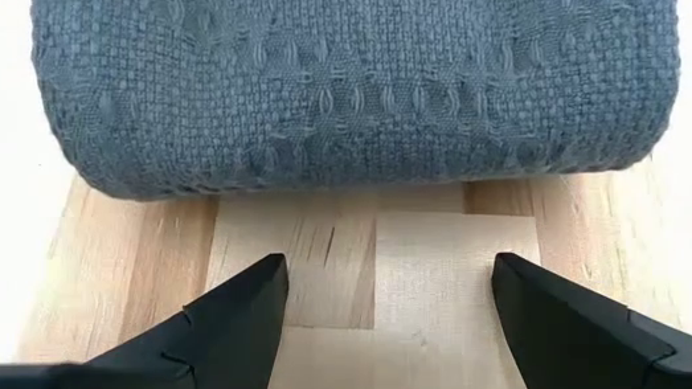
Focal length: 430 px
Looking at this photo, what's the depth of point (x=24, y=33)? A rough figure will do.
15 centimetres.
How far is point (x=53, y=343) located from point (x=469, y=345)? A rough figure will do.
10 centimetres.
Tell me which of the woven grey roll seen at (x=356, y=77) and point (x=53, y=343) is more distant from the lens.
Point (x=53, y=343).
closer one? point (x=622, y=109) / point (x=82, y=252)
Point (x=622, y=109).
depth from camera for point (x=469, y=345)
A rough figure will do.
11 centimetres.
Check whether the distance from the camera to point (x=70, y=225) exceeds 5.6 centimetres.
Yes.
